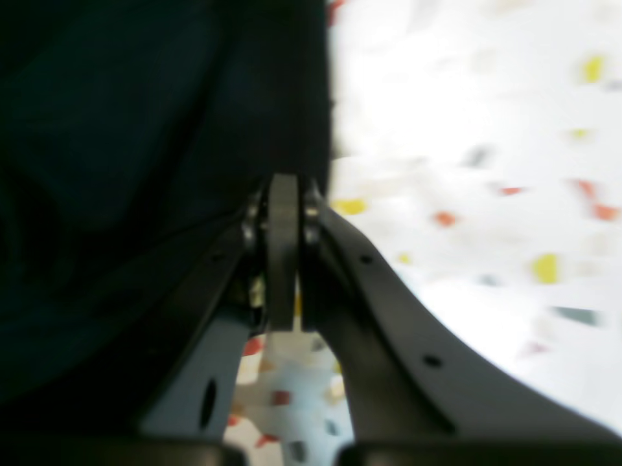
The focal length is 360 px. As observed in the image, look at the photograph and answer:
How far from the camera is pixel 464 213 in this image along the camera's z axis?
0.141 metres

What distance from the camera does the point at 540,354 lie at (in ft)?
0.455

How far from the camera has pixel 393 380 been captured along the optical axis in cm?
6.1

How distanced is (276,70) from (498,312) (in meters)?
0.129

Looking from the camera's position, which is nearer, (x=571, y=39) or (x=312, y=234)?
(x=312, y=234)

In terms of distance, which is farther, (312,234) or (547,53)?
(547,53)

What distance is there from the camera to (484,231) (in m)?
0.140

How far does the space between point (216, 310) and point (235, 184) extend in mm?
87

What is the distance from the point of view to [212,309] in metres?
0.068

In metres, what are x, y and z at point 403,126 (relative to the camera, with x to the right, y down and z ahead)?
(0.036, -0.042, 0.144)

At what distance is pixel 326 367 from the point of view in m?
0.156

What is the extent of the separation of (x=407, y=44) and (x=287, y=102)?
0.052m

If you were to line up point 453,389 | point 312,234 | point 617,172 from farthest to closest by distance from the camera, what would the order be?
point 617,172, point 312,234, point 453,389

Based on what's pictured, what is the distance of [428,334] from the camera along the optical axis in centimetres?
6.3

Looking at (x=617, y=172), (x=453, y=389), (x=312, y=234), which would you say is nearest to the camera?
(x=453, y=389)

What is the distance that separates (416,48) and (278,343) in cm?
13.6

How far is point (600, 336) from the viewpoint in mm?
134

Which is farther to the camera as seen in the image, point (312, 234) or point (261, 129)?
point (261, 129)

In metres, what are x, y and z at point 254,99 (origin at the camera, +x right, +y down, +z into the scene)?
(-0.023, -0.054, 0.143)

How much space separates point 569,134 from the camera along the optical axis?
133 millimetres

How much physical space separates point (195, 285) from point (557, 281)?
13.1cm

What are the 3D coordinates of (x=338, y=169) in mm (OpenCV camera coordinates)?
(11, -26, 149)

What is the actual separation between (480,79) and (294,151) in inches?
2.96
